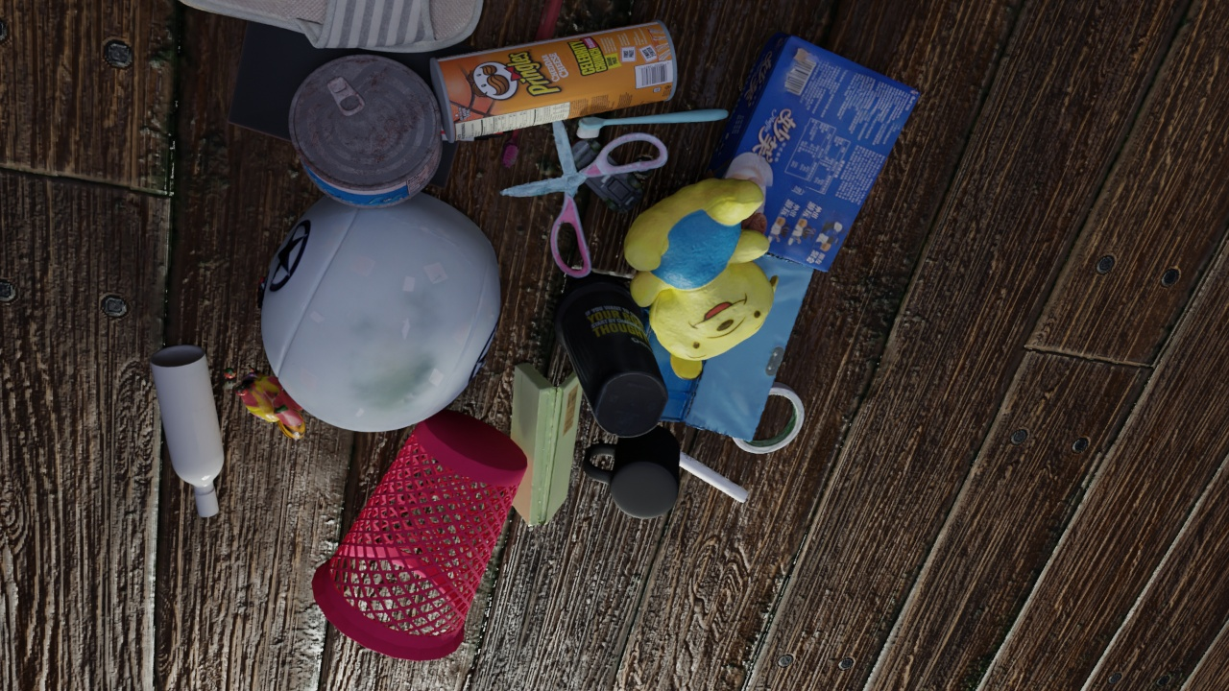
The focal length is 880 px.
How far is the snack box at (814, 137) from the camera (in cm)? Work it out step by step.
Edges: (864, 67), (771, 254)
True size ≈ 21.6 cm
Size in the image = √((864 − 771)² + (254 − 67)²) = 209 px
Distance = focal length × true size / size in the image = 880 × 21.6 / 209 = 90.9 cm
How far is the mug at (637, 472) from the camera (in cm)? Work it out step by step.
Edges: (582, 467), (680, 467)
True size ≈ 11.6 cm
Size in the image = 680 − 582 = 98 px
Distance = focal length × true size / size in the image = 880 × 11.6 / 98 = 104.2 cm
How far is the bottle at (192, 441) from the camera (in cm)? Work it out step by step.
Edges: (175, 345), (211, 517)
True size ≈ 18.8 cm
Size in the image = √((211 − 175)² + (517 − 345)²) = 176 px
Distance = focal length × true size / size in the image = 880 × 18.8 / 176 = 94.0 cm
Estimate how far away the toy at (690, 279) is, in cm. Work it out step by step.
Edges: (695, 183), (694, 379)
True size ≈ 19.7 cm
Size in the image = √((695 − 694)² + (379 − 183)²) = 196 px
Distance = focal length × true size / size in the image = 880 × 19.7 / 196 = 88.4 cm
